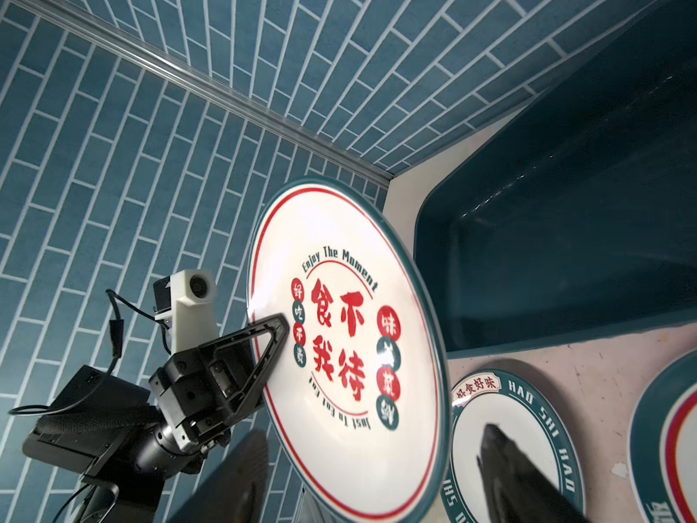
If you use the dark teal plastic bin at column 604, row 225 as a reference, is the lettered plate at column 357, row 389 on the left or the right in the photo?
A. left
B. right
A. left
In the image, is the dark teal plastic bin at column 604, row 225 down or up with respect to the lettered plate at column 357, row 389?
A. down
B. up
B. up
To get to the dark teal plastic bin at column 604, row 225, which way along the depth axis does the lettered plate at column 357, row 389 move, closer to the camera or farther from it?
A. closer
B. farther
B. farther
